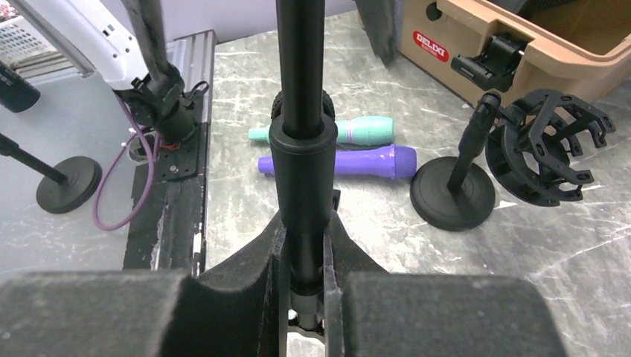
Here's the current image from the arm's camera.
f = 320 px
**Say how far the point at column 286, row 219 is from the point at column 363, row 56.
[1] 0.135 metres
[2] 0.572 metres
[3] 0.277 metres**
2

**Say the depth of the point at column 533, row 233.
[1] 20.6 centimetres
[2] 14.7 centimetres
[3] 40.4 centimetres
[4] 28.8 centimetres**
3

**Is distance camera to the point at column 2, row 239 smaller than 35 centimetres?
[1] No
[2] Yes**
1

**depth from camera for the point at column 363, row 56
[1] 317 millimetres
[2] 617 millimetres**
2

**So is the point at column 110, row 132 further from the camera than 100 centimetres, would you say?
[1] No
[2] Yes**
1

